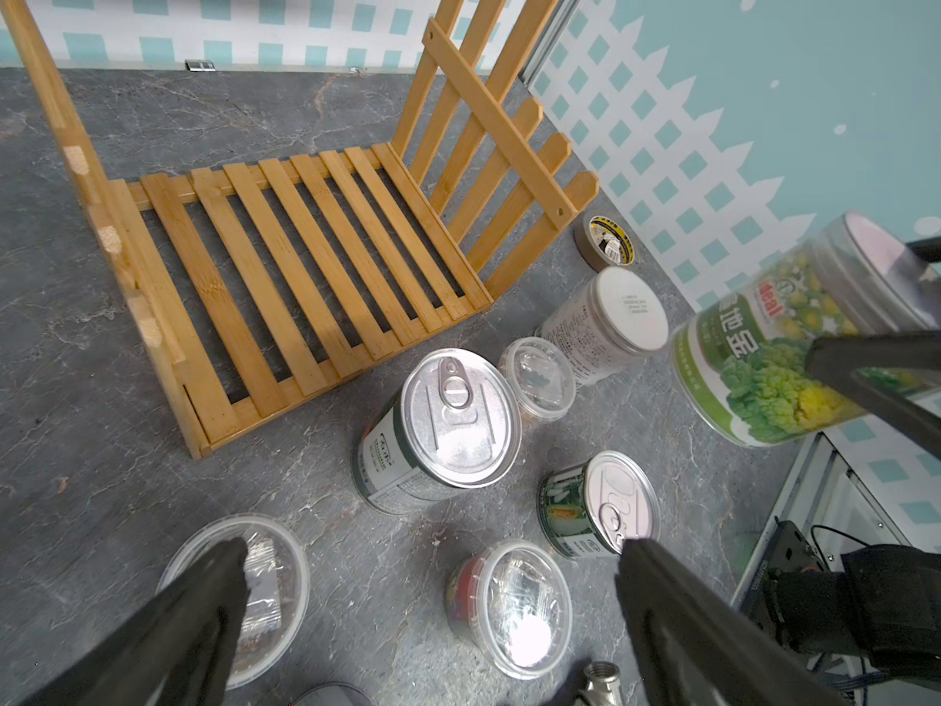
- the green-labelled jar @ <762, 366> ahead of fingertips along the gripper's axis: 11.6 centimeters.
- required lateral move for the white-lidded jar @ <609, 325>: Right.
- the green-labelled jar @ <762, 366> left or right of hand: Right.
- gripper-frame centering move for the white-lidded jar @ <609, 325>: Right: 15.7 centimeters, down: 5.5 centimeters.
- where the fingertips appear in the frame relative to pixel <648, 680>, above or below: Above.
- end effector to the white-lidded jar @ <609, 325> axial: 25.0 centimeters.
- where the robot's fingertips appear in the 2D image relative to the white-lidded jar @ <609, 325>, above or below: Below.
